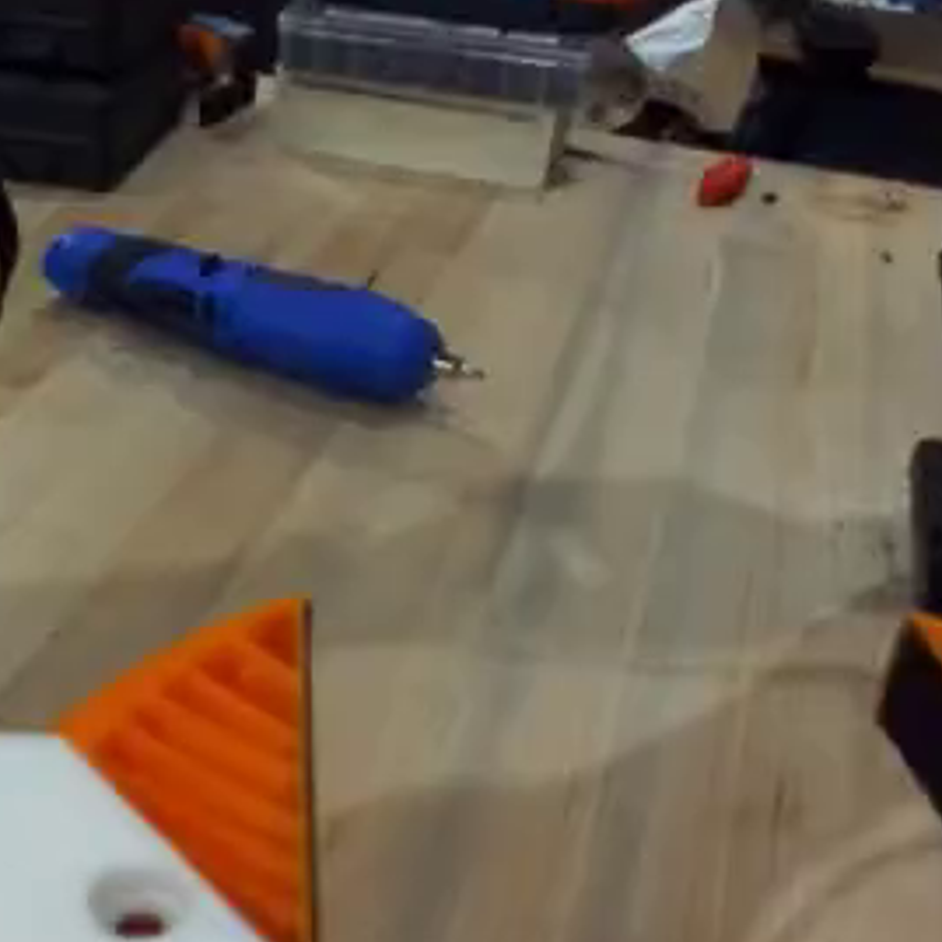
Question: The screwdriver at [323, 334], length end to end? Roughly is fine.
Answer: approx. 21 centimeters

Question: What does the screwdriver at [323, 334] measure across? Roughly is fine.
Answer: approx. 4 centimeters

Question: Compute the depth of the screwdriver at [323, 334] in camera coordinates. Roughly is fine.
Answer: approx. 57 centimeters

